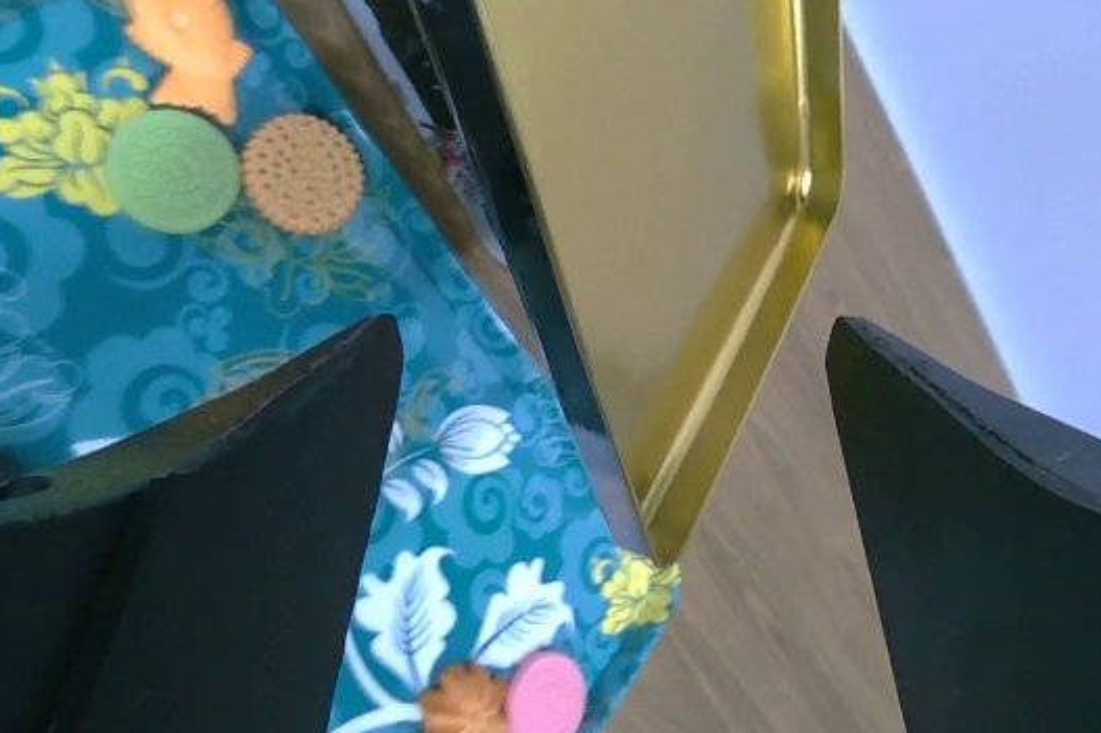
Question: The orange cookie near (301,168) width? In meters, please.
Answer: 0.046 m

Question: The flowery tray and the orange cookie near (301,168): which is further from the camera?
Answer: the orange cookie

